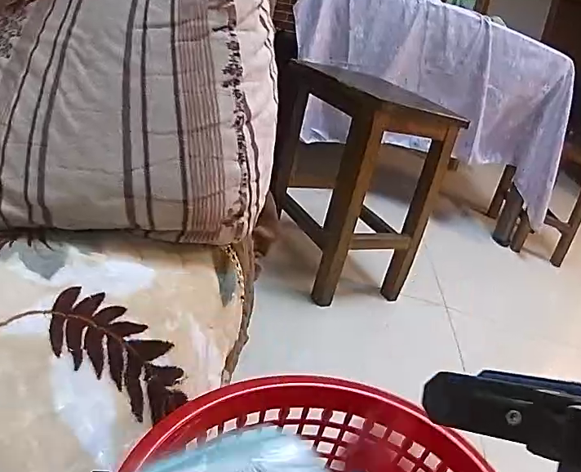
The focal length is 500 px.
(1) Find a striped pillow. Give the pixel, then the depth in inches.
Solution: (6, 113), 14.1 inches
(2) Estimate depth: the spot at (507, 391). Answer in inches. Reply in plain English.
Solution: That's 5.4 inches.
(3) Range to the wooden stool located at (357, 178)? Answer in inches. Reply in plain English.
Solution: Roughly 38.5 inches.
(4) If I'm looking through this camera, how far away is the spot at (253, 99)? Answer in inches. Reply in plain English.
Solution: Maybe 15.1 inches.
